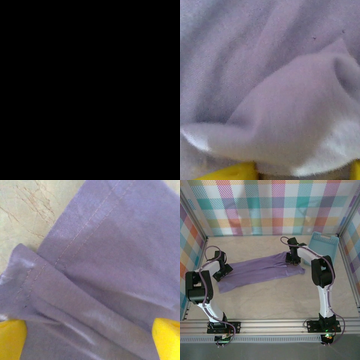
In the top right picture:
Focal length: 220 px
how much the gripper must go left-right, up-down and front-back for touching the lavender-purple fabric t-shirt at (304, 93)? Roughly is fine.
Go 0 cm left, 4 cm up and 0 cm forward.
